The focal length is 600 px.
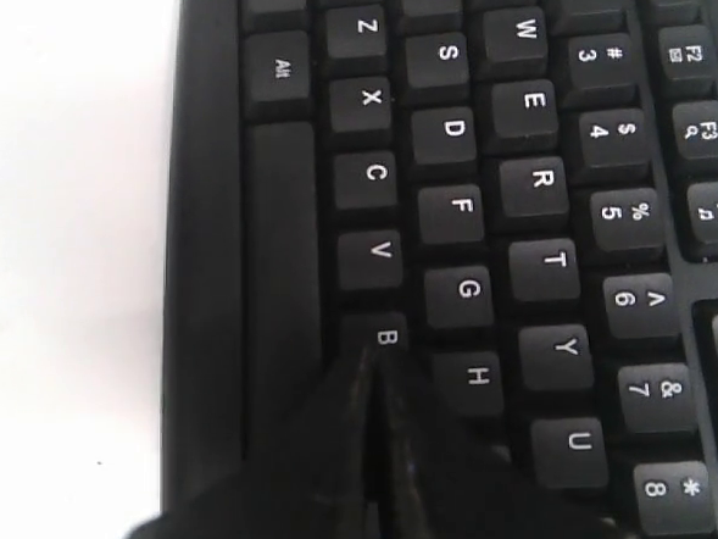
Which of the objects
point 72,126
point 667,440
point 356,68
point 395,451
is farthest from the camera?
point 72,126

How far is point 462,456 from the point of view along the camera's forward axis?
0.076 meters

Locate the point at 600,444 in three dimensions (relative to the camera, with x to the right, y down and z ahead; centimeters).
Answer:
(4.9, 3.6, 12.4)

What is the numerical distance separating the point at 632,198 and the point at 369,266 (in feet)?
0.198

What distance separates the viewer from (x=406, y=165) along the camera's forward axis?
0.141 metres

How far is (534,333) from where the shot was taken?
0.130m

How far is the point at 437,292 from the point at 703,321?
0.186 feet

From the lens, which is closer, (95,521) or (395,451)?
(395,451)

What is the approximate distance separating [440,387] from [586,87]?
77mm

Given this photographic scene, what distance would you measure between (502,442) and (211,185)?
0.291ft

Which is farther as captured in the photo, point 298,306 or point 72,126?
point 72,126

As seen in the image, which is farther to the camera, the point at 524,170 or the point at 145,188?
the point at 145,188

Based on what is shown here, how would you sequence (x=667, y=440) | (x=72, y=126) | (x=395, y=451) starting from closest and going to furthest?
(x=395, y=451)
(x=667, y=440)
(x=72, y=126)

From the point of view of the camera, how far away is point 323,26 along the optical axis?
14.9cm

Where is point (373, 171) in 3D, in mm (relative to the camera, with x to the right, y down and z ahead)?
(3, -23, 140)

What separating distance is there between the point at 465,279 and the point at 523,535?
82 mm

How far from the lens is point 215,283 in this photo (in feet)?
0.462

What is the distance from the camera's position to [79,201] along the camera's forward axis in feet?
0.538

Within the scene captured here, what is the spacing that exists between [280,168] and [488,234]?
5.1 centimetres

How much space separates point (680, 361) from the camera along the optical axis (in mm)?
128

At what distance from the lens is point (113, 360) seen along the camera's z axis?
6.10 inches

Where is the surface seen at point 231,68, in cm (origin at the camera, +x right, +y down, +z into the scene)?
(-3.2, -5.1, 15.1)

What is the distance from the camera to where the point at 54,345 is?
0.157 m
